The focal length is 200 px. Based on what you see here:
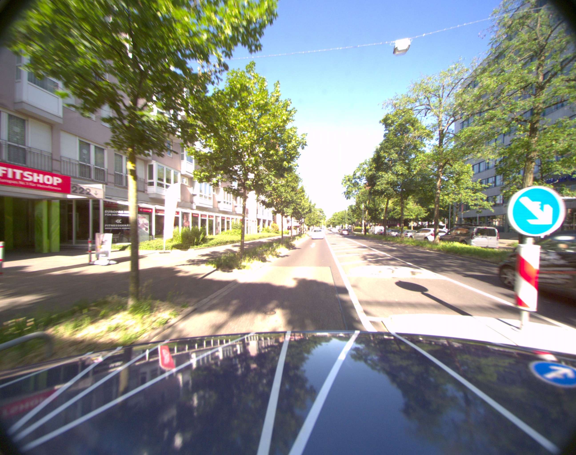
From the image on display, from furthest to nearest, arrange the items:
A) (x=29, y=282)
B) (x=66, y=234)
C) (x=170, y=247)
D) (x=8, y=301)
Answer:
(x=66, y=234) → (x=170, y=247) → (x=29, y=282) → (x=8, y=301)

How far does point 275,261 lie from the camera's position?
1030cm

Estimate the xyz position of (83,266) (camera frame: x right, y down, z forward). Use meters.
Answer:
(-7.60, 1.37, 7.45)

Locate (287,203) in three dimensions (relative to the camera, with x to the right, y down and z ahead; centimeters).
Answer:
(-18, -221, 1683)

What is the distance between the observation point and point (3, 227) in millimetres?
10621

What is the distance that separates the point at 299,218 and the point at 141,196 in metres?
18.9

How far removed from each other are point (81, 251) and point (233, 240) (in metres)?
9.05

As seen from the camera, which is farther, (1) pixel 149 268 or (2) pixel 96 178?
(2) pixel 96 178

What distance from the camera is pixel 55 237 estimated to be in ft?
33.6

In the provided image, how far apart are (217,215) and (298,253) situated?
13.5m

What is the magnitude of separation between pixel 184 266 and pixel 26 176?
6102 mm

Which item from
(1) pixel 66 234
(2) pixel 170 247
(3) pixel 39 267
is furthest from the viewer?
(1) pixel 66 234

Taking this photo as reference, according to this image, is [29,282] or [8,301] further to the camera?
[29,282]

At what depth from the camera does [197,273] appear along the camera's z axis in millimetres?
6911

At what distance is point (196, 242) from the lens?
1269 cm

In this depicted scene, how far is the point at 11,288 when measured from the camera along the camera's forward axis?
4.89m

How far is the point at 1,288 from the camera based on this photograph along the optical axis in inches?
193

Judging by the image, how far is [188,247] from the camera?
11.8 metres

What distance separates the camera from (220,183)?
942cm

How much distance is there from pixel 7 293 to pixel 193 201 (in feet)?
56.6

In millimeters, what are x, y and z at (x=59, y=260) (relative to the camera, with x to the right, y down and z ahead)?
(-9687, 1308, 8517)

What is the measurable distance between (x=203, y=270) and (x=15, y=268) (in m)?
6.51
